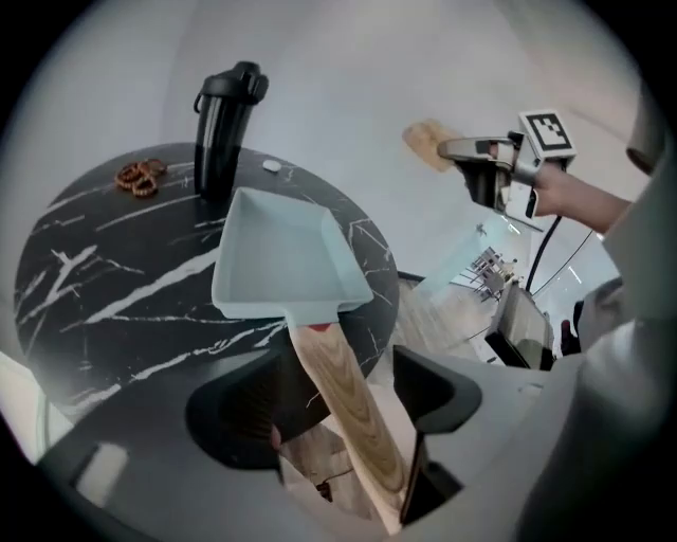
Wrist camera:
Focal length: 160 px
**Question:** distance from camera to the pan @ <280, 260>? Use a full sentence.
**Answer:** The pan @ <280, 260> lies at roughly 19.8 cm from the camera.

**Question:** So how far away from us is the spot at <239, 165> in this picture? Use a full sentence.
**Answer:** The photo places the spot at <239, 165> at a depth of 34.7 cm.

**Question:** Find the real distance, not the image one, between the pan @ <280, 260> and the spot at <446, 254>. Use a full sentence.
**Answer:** distance from the pan @ <280, 260> to the spot at <446, 254> is roughly 188.7 cm

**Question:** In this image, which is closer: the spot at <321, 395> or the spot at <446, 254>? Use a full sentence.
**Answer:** Between the spot at <321, 395> and the spot at <446, 254>, the one that comes first in depth is the spot at <321, 395>.

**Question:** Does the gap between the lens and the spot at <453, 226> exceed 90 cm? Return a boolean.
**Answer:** true

